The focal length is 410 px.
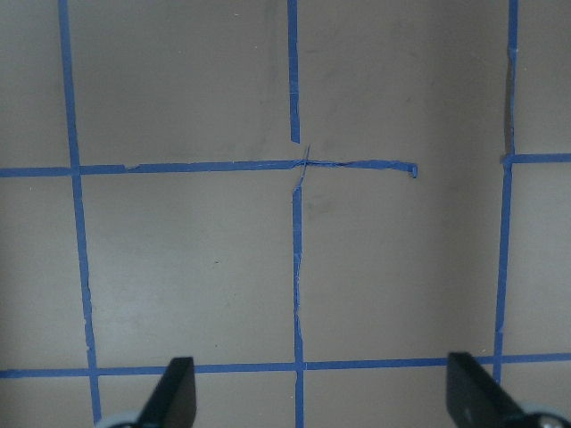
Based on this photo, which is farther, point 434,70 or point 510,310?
point 510,310

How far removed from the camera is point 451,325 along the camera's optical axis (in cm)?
49.1

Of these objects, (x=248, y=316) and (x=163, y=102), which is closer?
(x=163, y=102)

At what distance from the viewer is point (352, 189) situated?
18.40 inches

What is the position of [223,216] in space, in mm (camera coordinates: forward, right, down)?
(469, -72, 1)

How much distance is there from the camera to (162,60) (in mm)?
445

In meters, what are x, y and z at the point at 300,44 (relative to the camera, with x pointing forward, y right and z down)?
(0.445, 0.014, -0.184)

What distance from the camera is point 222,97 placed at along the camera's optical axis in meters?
0.452

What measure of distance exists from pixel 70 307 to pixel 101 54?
0.942 ft

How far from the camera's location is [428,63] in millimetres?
449

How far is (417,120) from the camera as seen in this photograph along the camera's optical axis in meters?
0.458

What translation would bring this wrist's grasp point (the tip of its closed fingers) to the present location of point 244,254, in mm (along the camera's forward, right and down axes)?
(315, -60, -13)

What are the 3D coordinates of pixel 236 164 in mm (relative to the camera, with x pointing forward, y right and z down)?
(462, -56, -57)

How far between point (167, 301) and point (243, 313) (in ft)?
0.293

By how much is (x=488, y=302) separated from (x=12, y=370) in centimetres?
57.1

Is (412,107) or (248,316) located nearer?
(412,107)

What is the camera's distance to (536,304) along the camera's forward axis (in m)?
0.489

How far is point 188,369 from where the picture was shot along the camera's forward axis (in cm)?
13.7

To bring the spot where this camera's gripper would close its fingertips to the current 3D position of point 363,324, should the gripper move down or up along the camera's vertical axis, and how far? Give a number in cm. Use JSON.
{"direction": "down", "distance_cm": 7.1}

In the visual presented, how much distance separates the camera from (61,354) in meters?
0.489

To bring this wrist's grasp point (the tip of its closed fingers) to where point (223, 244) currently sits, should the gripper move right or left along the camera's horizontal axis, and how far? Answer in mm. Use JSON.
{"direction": "left", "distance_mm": 85}

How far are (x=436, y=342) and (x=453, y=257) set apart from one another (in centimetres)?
10.6

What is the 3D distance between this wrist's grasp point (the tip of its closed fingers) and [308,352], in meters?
0.349

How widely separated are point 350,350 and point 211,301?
174 millimetres

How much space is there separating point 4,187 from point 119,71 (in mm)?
185
